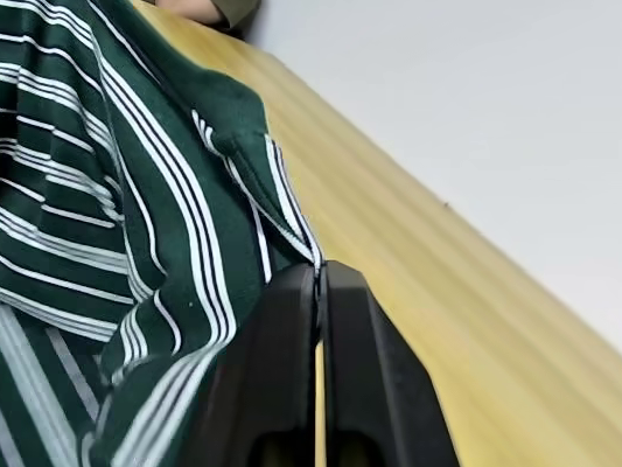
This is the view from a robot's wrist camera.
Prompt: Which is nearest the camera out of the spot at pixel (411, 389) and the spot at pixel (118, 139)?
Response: the spot at pixel (411, 389)

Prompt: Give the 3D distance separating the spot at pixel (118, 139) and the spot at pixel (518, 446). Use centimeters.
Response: 36.4 cm

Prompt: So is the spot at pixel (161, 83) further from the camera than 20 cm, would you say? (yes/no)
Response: no

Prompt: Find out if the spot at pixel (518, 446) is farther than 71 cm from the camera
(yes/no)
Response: no

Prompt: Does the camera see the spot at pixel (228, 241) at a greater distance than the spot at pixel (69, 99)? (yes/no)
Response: no

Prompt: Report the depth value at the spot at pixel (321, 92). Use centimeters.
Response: 86.2 cm

